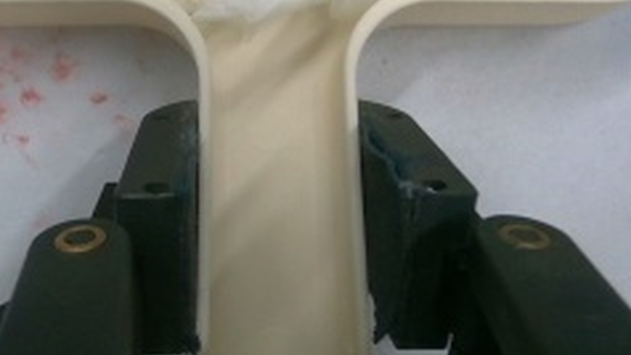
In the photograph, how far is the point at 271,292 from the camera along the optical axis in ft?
0.311

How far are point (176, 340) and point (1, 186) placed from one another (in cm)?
5.5

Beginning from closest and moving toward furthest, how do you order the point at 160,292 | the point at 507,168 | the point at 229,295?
the point at 160,292, the point at 229,295, the point at 507,168

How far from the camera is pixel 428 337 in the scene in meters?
0.077

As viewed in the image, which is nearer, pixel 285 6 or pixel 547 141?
pixel 285 6

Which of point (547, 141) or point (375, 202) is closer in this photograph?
point (375, 202)

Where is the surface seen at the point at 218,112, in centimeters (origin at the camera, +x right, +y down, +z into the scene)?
(-1.7, -1.1, 9.8)

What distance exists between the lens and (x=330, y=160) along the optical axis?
0.319 ft

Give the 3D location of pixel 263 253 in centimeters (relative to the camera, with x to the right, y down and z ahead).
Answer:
(-0.9, 1.3, 9.5)

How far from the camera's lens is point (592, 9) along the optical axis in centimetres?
10.1

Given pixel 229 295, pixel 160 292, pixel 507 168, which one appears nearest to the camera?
pixel 160 292

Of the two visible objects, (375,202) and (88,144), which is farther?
(88,144)

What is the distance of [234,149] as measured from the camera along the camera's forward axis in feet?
0.319

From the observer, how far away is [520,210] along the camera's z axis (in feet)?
0.383

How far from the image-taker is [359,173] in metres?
0.089

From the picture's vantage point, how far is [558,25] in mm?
122

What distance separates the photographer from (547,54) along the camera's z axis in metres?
0.121

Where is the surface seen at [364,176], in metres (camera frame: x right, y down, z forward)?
(0.007, 0.000, 0.087)

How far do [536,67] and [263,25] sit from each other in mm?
57

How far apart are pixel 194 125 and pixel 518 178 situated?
6.6cm

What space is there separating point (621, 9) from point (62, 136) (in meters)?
0.114

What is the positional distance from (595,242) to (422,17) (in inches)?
2.20
